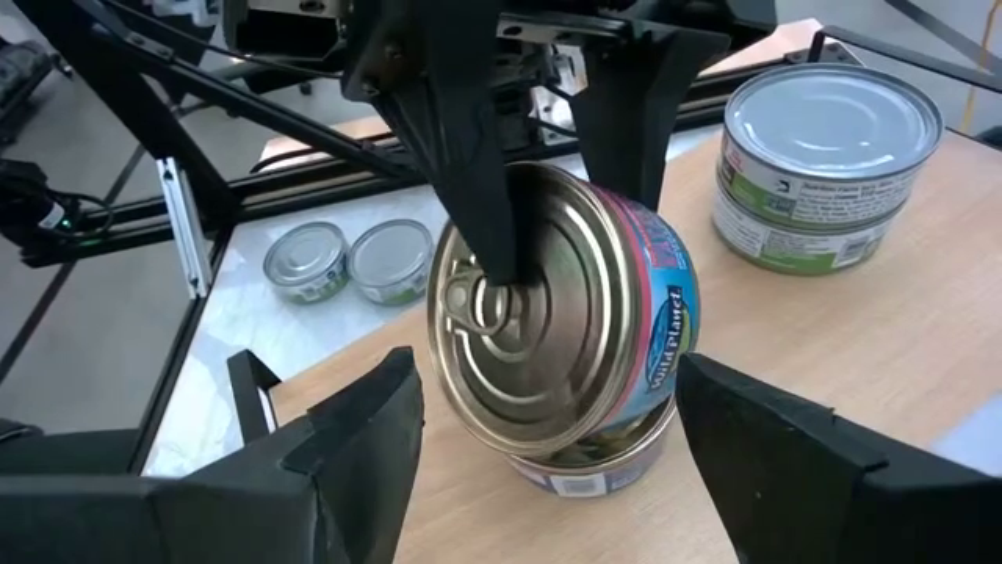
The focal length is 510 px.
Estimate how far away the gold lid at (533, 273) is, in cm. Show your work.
Physical size ~ 8.6 cm
Opposite edges: (533, 163), (533, 455)
Size in the image = 455 - 163 = 292 px
Distance from the camera = focal length * physical size / size in the image = 510 * 8.6 / 292 = 15.0 cm
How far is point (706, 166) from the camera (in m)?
0.314
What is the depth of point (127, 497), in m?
0.033
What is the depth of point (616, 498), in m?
0.201
